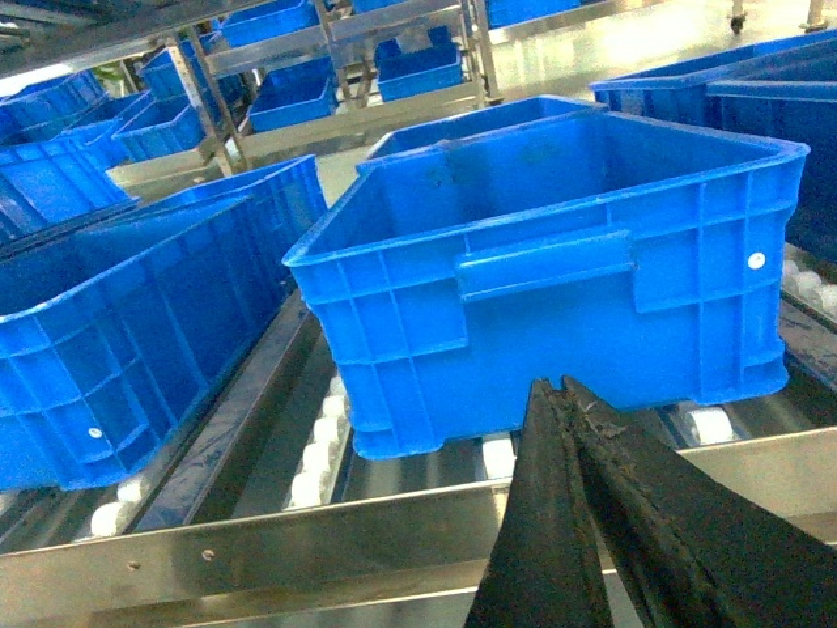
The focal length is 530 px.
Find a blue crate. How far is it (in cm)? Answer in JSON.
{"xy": [599, 249], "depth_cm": 29.4}
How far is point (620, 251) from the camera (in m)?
0.294
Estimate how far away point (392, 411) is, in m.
0.379
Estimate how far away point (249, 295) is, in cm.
67.5
